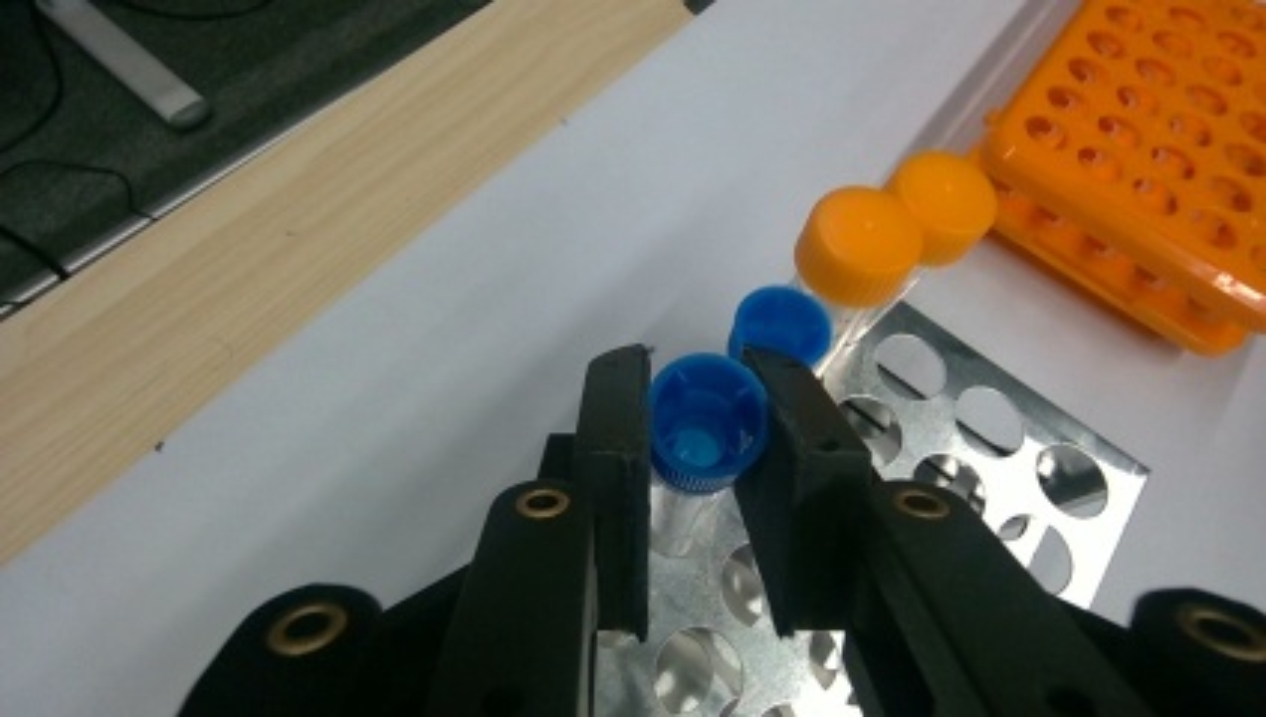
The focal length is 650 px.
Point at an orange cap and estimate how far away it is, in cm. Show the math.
Pixel: (858, 246)
Endpoints: (810, 213), (903, 278)
Span in pixels = sqrt((903 - 810)**2 + (278 - 213)**2) = 113 px
Physical span ~ 2.0 cm
Distance from the camera = focal length * physical span / span in pixels = 650 * 2.0 / 113 = 11.5 cm
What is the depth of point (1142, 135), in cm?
25.0
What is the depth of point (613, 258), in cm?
26.0
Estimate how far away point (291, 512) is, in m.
0.208
